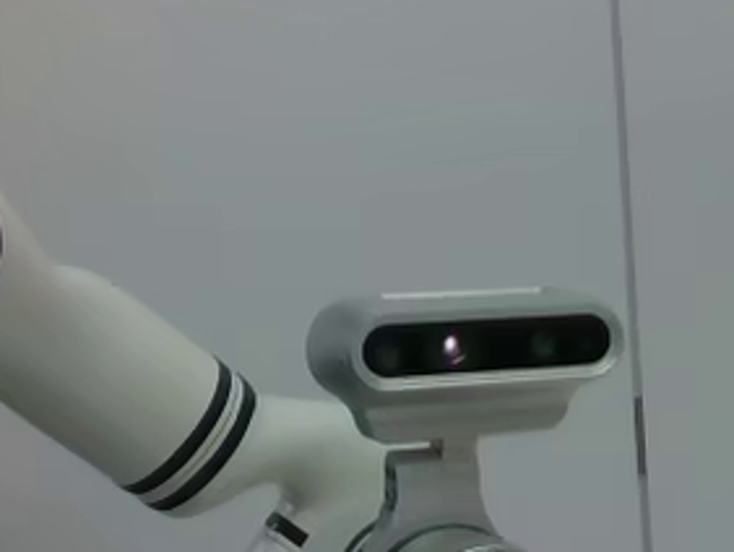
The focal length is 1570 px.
Operator: Could you estimate how far the spot at pixel (347, 89) is from the camera?
Robot: About 858 mm.
Operator: Where along the depth axis is the spot at pixel (53, 6), counting from the camera?
Robot: Around 856 mm.
Operator: Work out how far the spot at pixel (214, 105) is from the camera's viewpoint.
Robot: 858 mm or so.
Operator: Give the depth of the spot at pixel (409, 82) relative to the camera.
Robot: The depth is 858 mm.
Operator: Estimate how far from the lens the spot at pixel (691, 329) is.
Robot: 853 mm from the camera.
Operator: Looking at this photo, what's the depth of the spot at pixel (493, 201)?
Robot: About 857 mm.
